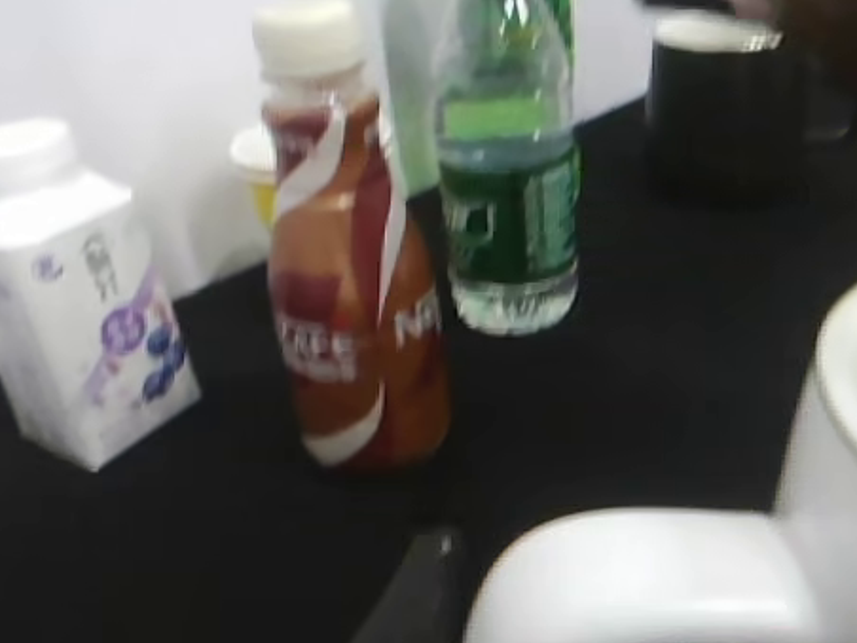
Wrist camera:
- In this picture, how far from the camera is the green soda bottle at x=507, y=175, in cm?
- 37.5 cm
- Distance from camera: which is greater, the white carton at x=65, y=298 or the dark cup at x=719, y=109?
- the dark cup
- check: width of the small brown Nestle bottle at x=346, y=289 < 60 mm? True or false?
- true
